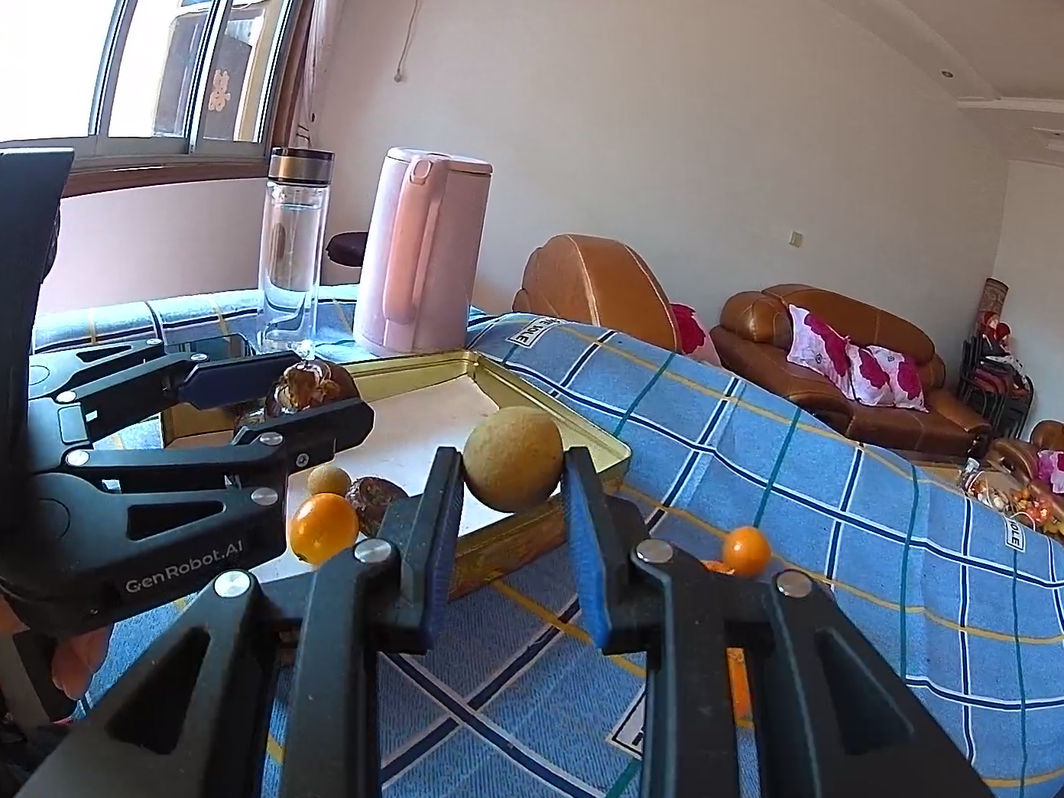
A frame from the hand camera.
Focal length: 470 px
(1) A shout from the camera bounces off each object. Which of the orange seen at (746, 549) or the pink kettle seen at (423, 239) sends its echo back slower?
Solution: the pink kettle
(2) From the camera's view, which way should the pink kettle seen at (423, 239) not be slid if it is meant to get closer to the orange seen at (746, 549) sideways: right or left?
Solution: left
(3) Measuring each object's horizontal distance from the right edge of the image, which is farther, the orange seen at (746, 549) or the yellow-green round fruit seen at (512, 453)?
Solution: the yellow-green round fruit
(4) Scanning upward from the bottom edge of the image, which of the orange seen at (746, 549) or the pink kettle seen at (423, 239) do you hit first?
Solution: the orange
